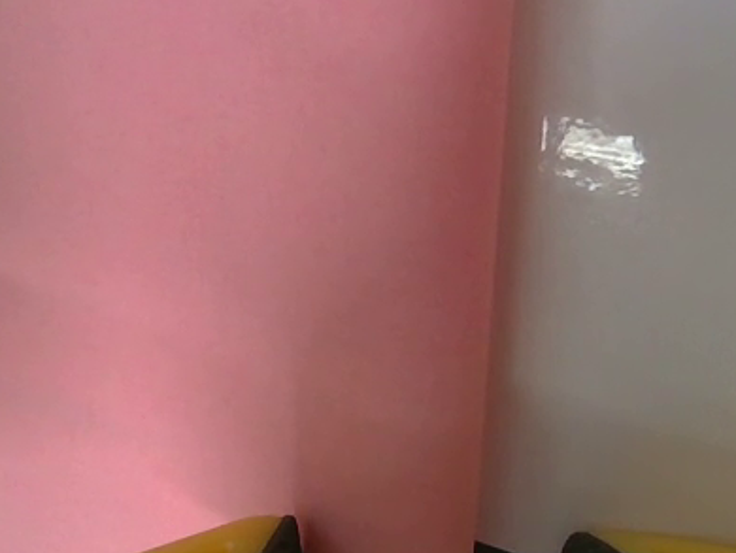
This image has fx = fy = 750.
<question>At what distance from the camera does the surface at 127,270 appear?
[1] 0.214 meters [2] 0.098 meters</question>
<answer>2</answer>
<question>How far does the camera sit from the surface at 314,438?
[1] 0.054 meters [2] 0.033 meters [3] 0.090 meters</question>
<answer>3</answer>
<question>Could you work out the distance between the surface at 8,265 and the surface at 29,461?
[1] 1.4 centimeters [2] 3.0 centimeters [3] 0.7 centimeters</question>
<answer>2</answer>
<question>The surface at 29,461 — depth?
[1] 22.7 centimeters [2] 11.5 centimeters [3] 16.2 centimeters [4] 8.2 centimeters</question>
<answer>2</answer>
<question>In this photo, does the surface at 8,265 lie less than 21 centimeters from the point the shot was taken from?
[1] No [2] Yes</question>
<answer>2</answer>
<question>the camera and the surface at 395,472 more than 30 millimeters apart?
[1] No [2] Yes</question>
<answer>2</answer>
